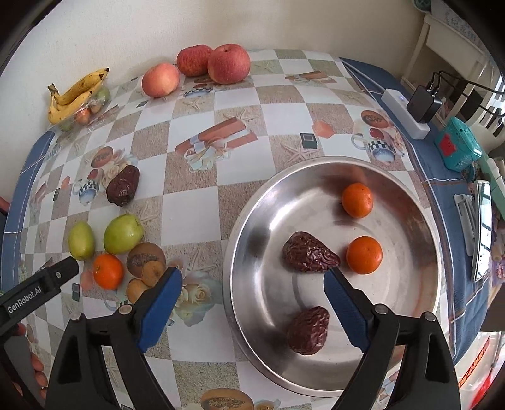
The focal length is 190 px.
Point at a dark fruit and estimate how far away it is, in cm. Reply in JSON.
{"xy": [304, 252], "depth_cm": 14.7}
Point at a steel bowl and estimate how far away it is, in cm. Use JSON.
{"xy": [265, 294], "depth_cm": 16.3}
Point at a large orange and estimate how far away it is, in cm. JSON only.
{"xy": [363, 255], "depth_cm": 14.4}
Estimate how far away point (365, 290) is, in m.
0.16
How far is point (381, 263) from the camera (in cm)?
16.6
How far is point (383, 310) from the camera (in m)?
0.06
